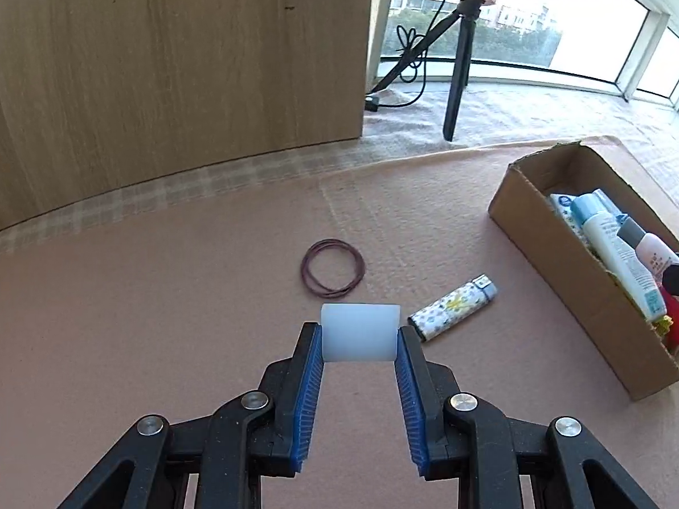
### If the items were listed from top to bottom as they appear in the image, would the white cylinder at 358,332 come after the bottle at 598,225?
yes

### If I drag the patterned lighter at 475,294 straight toward the white cylinder at 358,332, which way does it move in the image, left or right?
left

### Numbering the items starting from the image's right edge, which gets number 1, the patterned lighter at 475,294 or the white cylinder at 358,332?
the patterned lighter

### Suppose the image were accidentally flipped left-to-right. On which side of centre would the bottle at 598,225 then be, left or right?
left

